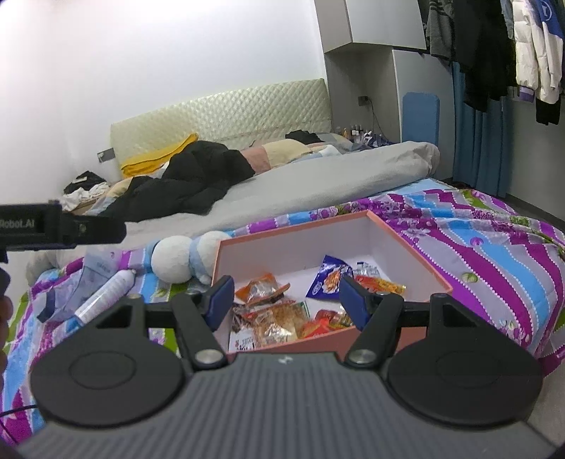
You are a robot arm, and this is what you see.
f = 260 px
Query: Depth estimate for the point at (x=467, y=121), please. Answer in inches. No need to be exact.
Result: 75 inches
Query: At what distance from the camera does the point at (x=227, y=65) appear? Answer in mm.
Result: 1841 millimeters
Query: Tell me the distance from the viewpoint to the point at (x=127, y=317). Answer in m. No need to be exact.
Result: 0.07 meters
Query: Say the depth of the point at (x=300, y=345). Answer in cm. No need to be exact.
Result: 28 centimeters
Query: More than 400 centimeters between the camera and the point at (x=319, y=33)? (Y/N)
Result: N
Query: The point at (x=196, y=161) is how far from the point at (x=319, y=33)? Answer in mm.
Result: 1736 millimeters
